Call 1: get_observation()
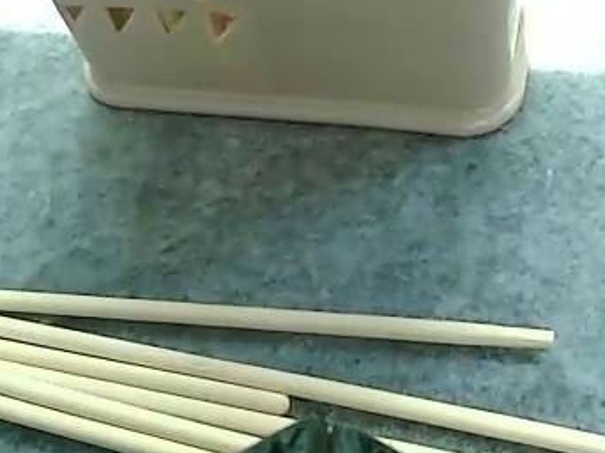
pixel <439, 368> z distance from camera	19.3 centimetres.
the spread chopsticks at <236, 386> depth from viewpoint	19.7 centimetres.
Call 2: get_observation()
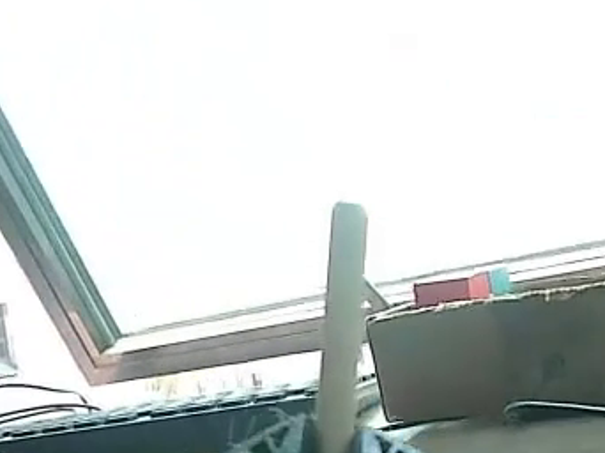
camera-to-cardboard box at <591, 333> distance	30.5 centimetres.
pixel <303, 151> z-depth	74.7 centimetres.
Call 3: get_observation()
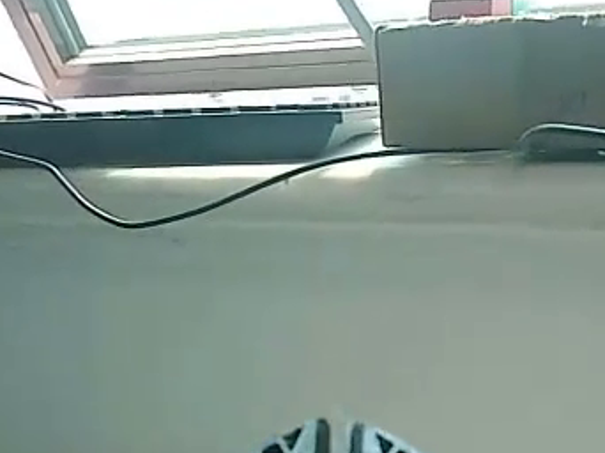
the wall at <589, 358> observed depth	33.9 centimetres.
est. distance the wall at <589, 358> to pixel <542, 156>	9.5 centimetres.
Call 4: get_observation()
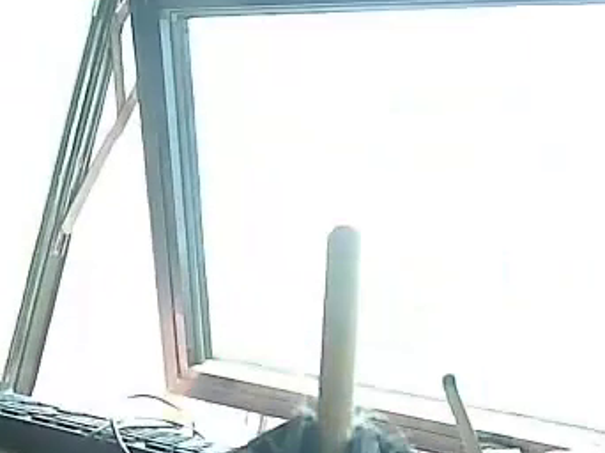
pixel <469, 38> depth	71.8 centimetres.
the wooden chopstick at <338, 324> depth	12.3 centimetres.
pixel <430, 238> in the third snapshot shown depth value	34.5 centimetres.
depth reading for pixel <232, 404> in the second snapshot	40.0 centimetres.
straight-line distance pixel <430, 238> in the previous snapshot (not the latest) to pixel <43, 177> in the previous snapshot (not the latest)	19.0 centimetres.
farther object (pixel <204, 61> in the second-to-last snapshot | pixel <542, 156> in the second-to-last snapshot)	Pixel <204, 61> in the second-to-last snapshot.
